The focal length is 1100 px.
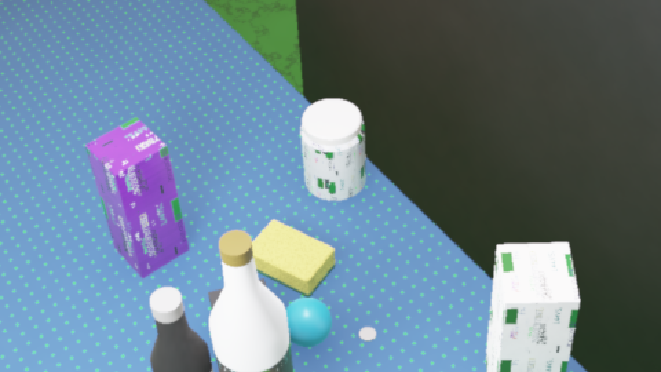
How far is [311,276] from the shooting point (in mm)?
1299

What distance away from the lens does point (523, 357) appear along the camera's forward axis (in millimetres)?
1109

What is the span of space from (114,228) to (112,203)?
58mm

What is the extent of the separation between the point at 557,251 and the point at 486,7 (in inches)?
24.75

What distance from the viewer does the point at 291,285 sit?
4.334 feet

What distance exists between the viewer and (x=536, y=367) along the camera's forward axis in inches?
44.16

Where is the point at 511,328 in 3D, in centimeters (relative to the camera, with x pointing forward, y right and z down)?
(107.4, 17.6, 13.9)

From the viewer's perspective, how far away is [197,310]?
4.305 feet

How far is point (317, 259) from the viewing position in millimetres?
1314

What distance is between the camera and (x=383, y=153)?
2151mm

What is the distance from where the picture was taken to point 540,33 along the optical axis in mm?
1538

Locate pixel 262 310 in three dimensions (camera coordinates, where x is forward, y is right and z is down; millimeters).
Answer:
(1034, -64, 118)
